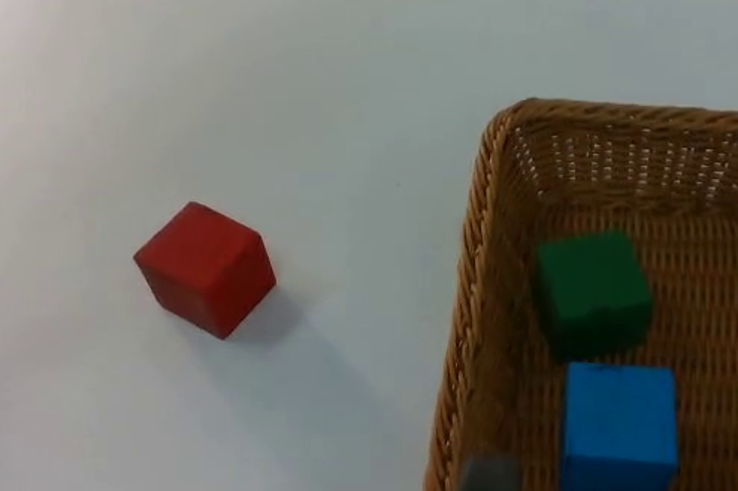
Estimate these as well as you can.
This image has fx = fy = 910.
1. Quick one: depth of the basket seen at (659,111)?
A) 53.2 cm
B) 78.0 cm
A
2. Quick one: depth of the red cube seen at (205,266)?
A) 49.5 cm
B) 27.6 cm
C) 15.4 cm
A
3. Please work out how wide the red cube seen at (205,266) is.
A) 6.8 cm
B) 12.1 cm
A
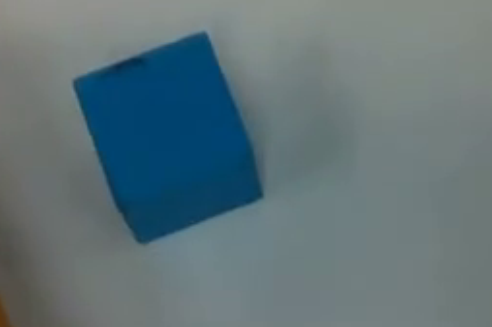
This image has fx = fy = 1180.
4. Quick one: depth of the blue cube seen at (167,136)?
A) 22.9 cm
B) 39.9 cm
B
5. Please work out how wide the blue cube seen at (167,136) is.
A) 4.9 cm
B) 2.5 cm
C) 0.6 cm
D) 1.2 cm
A
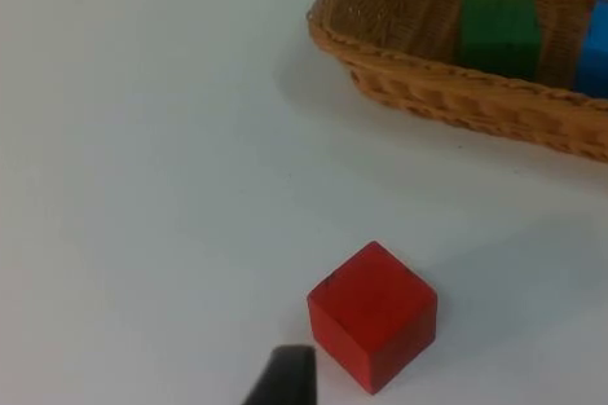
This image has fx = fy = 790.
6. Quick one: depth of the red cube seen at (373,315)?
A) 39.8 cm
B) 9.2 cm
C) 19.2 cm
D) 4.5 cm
A
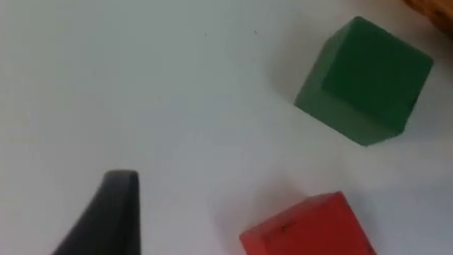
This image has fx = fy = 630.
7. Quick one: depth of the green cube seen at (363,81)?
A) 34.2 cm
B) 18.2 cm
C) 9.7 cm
A
